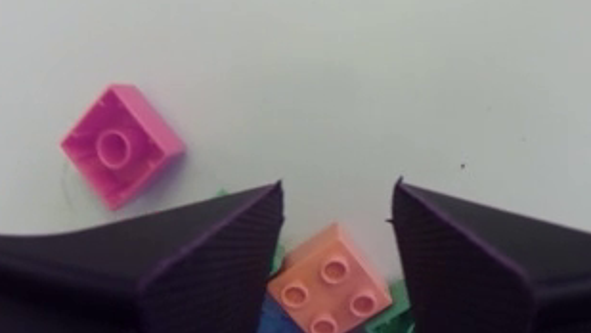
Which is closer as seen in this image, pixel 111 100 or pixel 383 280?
pixel 111 100

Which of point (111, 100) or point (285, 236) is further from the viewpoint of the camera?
point (285, 236)

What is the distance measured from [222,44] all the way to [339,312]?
0.101 meters

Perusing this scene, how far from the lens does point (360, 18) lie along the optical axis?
14.4 cm

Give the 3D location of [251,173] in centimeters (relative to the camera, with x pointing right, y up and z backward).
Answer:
(-1.6, -0.3, -15.5)

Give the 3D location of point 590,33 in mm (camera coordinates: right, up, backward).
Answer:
(117, 48, -138)

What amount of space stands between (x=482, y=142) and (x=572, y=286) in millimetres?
114

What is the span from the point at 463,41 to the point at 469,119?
0.093 feet

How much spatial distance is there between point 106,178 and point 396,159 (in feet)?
0.330

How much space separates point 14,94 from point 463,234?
0.587 ft

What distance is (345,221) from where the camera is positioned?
156mm

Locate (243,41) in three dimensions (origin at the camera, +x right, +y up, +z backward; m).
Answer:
(-0.019, 0.044, -0.148)

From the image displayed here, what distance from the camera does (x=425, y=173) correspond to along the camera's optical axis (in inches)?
5.95

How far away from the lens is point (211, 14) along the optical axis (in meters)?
0.148

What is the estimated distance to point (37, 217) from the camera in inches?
6.56

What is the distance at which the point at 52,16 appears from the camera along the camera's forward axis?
0.500 ft

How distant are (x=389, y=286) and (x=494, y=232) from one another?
95mm

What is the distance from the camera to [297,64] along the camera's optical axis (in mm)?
148

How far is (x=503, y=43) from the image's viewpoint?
0.464 feet

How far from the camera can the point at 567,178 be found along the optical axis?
14.8cm
